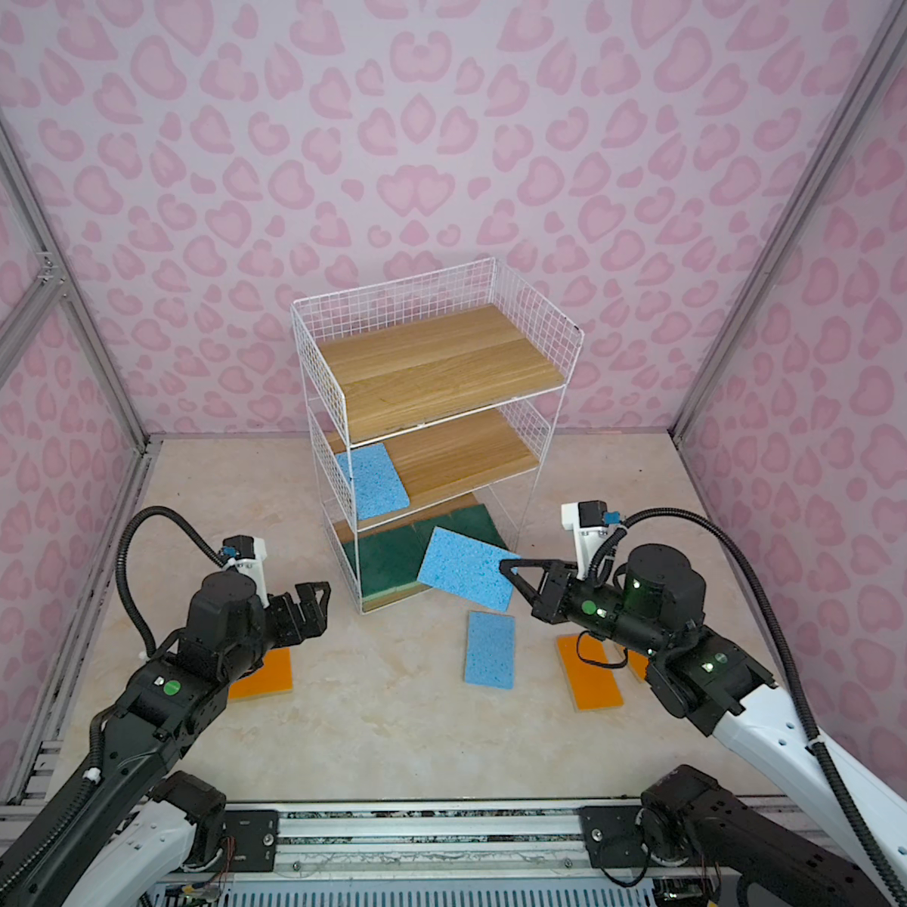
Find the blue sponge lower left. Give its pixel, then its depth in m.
(378, 486), 0.804 m
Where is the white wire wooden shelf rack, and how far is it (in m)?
(424, 394), 0.700 m
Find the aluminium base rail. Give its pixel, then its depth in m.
(546, 840), 0.760 m
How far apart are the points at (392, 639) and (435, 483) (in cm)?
29.1
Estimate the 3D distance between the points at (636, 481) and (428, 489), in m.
0.557
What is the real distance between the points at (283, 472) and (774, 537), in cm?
92.4
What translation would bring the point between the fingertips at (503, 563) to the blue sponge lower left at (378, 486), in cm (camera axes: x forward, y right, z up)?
8.0, -16.0, 9.8
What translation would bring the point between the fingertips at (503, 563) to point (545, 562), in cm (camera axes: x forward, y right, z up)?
-5.2, 3.9, 0.8
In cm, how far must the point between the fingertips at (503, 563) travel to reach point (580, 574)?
10.9
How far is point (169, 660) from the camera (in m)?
0.592
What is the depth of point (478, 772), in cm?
80.7
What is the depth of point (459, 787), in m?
0.797
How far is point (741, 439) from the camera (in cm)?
108.4
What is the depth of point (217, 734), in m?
0.841
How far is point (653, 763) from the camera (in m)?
0.821
